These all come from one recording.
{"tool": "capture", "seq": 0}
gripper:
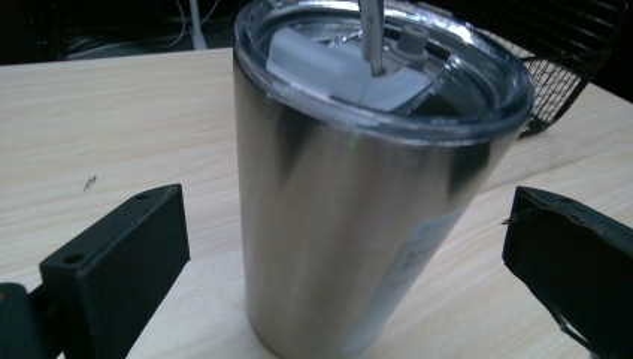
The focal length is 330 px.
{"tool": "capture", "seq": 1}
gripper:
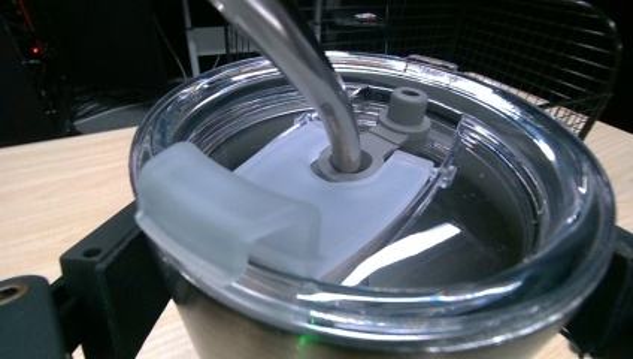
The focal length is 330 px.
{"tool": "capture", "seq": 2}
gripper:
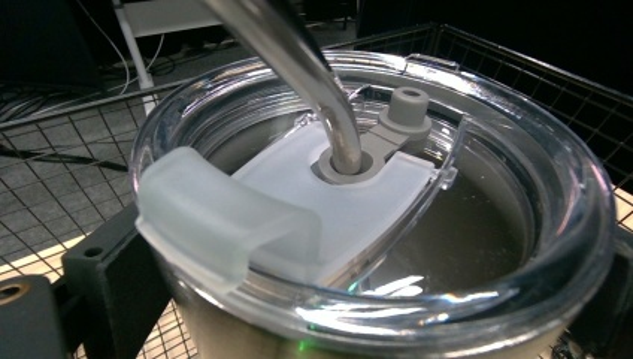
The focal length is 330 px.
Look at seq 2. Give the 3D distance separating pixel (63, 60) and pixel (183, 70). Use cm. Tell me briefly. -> That's roughly 56.6 cm.
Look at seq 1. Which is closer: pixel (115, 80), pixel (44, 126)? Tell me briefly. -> Going with pixel (44, 126).
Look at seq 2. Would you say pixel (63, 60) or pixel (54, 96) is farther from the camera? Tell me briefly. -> My answer is pixel (54, 96).
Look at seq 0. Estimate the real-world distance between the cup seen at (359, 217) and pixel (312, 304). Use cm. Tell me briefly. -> Looks like 5.8 cm.
